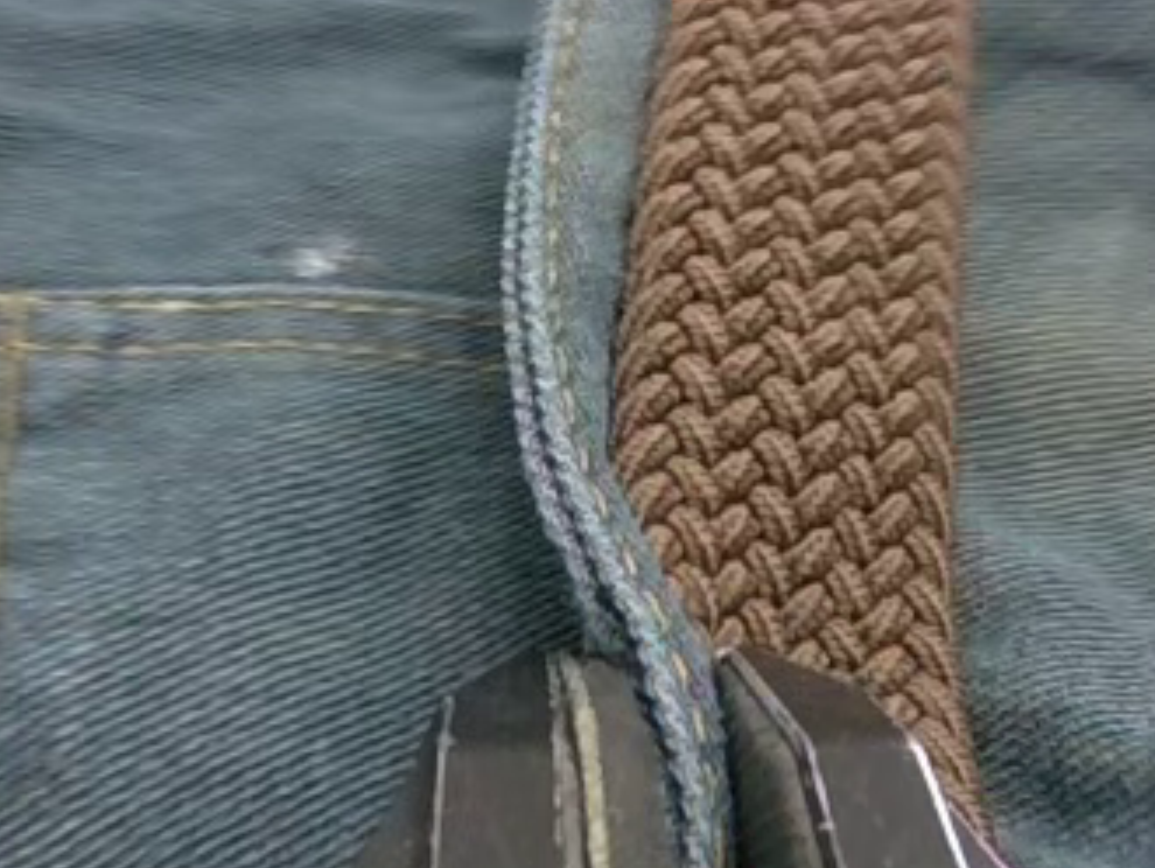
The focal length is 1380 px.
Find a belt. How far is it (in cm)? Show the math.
Location: (803, 330)
Edges: (623, 313), (956, 310)
Apparent size = sqrt((956 - 623)^2 + (313 - 310)^2) = 333 px
Physical size ≈ 2.7 cm
Distance = focal length * physical size / apparent size = 1380 * 2.7 / 333 = 11.2 cm
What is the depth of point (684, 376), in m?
0.104
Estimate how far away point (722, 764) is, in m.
0.081
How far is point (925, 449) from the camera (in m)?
0.104
